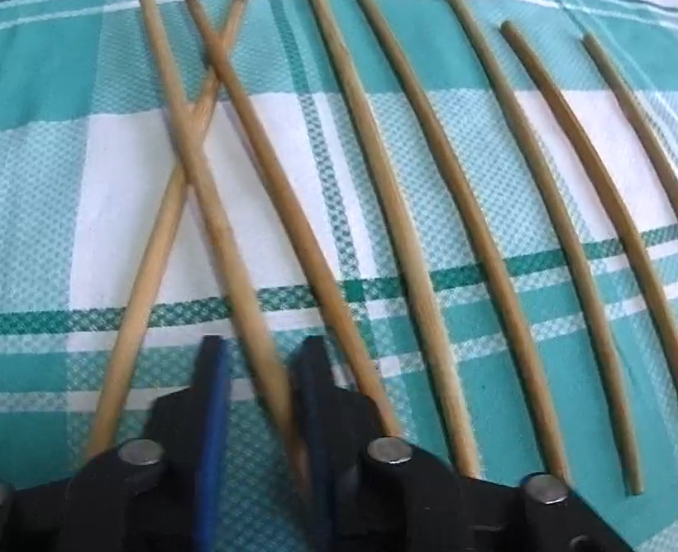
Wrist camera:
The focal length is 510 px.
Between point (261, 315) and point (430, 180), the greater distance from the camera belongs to point (430, 180).
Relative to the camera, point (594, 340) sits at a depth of 14.1 centimetres.
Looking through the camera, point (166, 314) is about 12.6 centimetres away.
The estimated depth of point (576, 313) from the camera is 14.7 centimetres.
